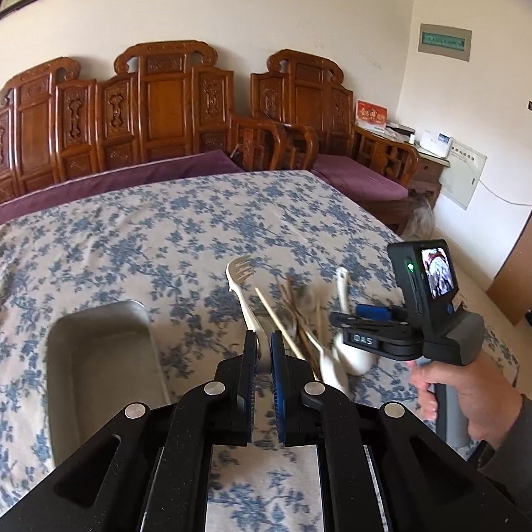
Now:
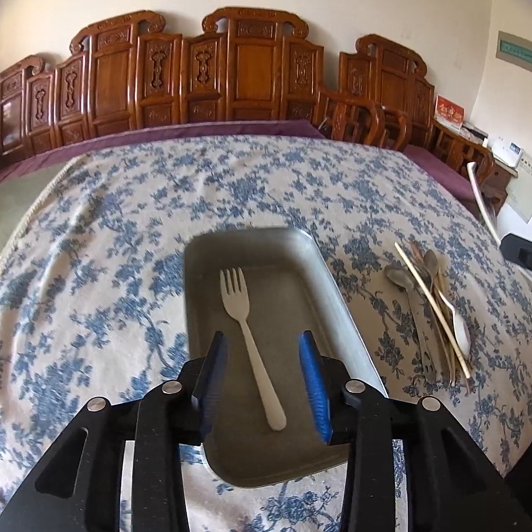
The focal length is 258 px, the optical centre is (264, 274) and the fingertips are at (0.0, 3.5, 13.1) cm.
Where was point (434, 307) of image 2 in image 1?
[296, 351]
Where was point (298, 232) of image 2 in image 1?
[138, 303]
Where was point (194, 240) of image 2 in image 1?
[58, 322]
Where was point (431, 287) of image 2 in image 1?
[294, 329]
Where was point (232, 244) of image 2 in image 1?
[90, 320]
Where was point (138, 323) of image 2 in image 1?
[36, 391]
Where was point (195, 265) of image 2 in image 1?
[63, 343]
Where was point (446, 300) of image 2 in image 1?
[315, 340]
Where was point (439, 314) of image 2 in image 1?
[303, 357]
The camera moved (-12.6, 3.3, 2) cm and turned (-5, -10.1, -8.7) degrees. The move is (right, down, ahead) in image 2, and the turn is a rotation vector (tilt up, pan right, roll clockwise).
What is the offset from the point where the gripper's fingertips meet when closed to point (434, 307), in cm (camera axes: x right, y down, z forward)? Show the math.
Same point in image 1: (296, 351)
Lens distortion: too large to triangulate
Depth by eye ≈ 25.1 cm
Right of the camera ≈ 19.9 cm
Down from the camera ≈ 3.9 cm
Offset = (right, down, depth) - fingertips = (19.9, 3.9, 25.1) - (0.0, 3.5, 13.1) = (19.9, 0.4, 12.0) cm
Between the fingers? no
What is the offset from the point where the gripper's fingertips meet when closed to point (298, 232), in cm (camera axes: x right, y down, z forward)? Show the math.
Same point in image 1: (138, 303)
Lens distortion: too large to triangulate
Depth by eye ≈ 24.9 cm
Right of the camera = (x - centre x) · depth / focal length = (298 - 264) · 24.9 / 258 = 3.3 cm
Down from the camera = (y - centre y) · depth / focal length = (232 - 274) · 24.9 / 258 = -4.1 cm
Offset = (right, down, depth) - fingertips = (3.3, -4.1, 24.9) - (0.0, 3.5, 13.1) = (3.3, -7.6, 11.8) cm
Between the fingers? no
